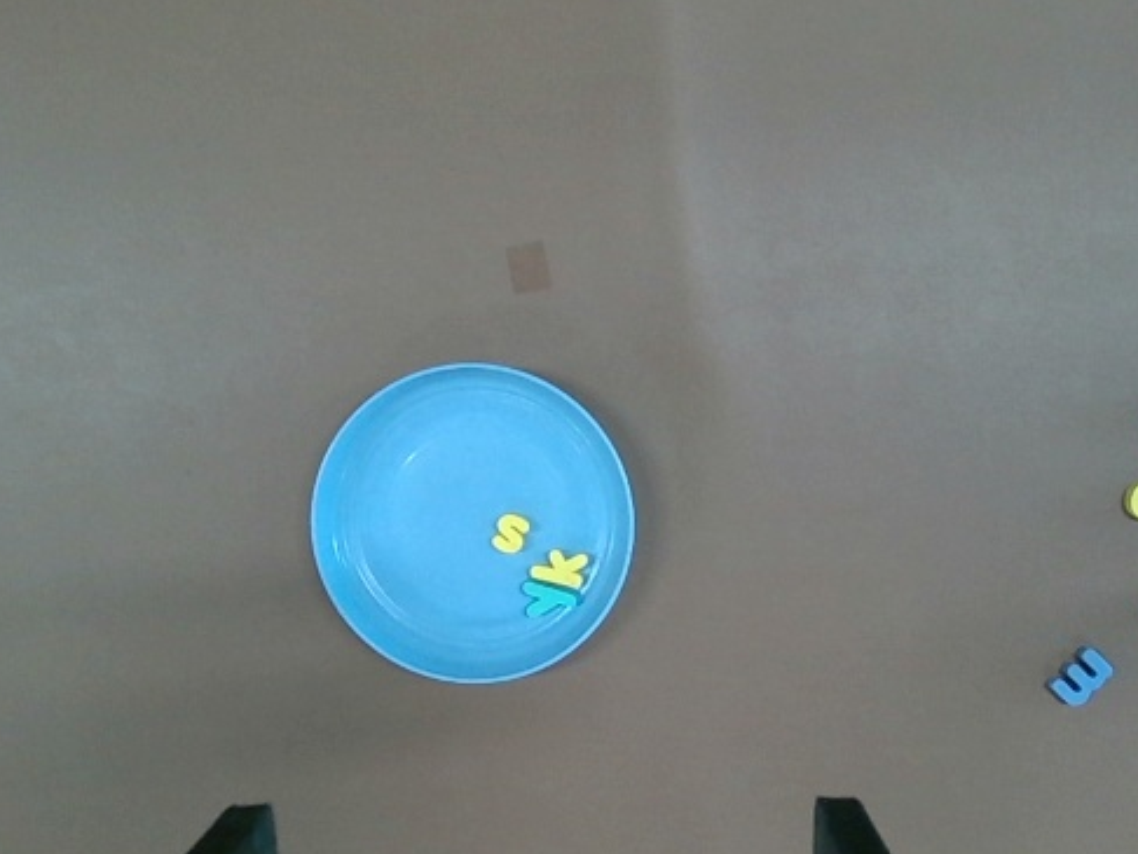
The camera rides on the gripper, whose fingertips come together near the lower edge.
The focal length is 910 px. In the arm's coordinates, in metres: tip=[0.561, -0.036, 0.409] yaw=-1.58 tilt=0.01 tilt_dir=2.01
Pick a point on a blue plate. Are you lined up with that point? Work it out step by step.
Blue plate: at (455, 448)
Where the gripper would land: (599, 514)
Offset right in the image ≈ -0.089 m
Offset up in the image ≈ 0.042 m
Image right, in the arm's axes = (cos(yaw), sin(yaw)) = (cos(-1.58), sin(-1.58)) = (-0.009, -1.000)
Image up, in the arm's axes = (-sin(yaw), cos(yaw)) = (1.000, -0.009)
Move = offset right · image right + offset up · image up = -0.089 · (-0.009, -1.000) + 0.042 · (1.000, -0.009) = (0.043, 0.089) m
Target = tip + move = (0.561, -0.036) + (0.043, 0.089) = (0.604, 0.053) m
Distance to move = √(0.043² + 0.089²) = 0.099 m
Lined up (within 0.02 m)? 0.099 ≥ 0.02, so no
